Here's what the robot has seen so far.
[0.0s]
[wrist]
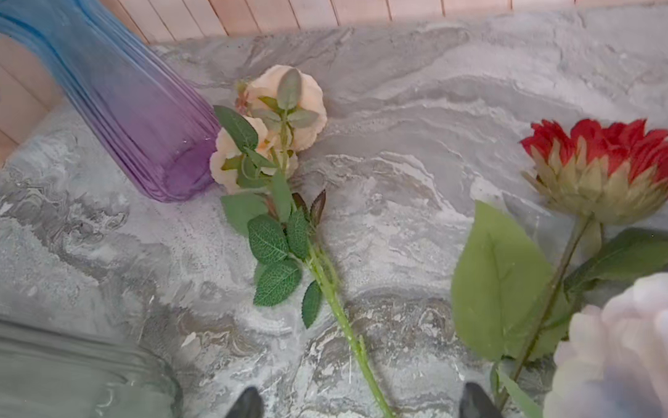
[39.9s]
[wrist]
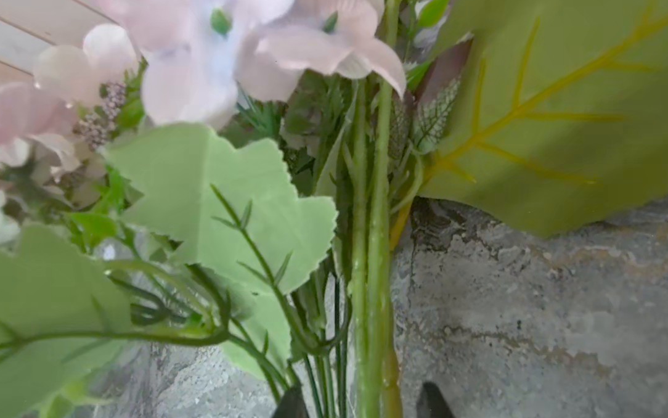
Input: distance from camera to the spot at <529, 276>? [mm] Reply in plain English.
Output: I'd estimate 144 mm.
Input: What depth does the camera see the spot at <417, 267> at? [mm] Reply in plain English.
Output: About 178 mm.
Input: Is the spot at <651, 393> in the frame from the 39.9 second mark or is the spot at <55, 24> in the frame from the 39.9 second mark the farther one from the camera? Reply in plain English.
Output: That would be the spot at <55, 24> in the frame from the 39.9 second mark.
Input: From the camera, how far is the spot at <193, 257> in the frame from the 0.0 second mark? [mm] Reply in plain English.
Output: It's 387 mm away.
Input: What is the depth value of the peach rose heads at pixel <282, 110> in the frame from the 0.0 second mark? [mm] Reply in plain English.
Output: Looks like 384 mm.
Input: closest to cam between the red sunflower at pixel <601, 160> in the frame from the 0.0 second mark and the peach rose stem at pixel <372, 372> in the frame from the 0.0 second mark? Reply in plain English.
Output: The red sunflower is the nearer one.
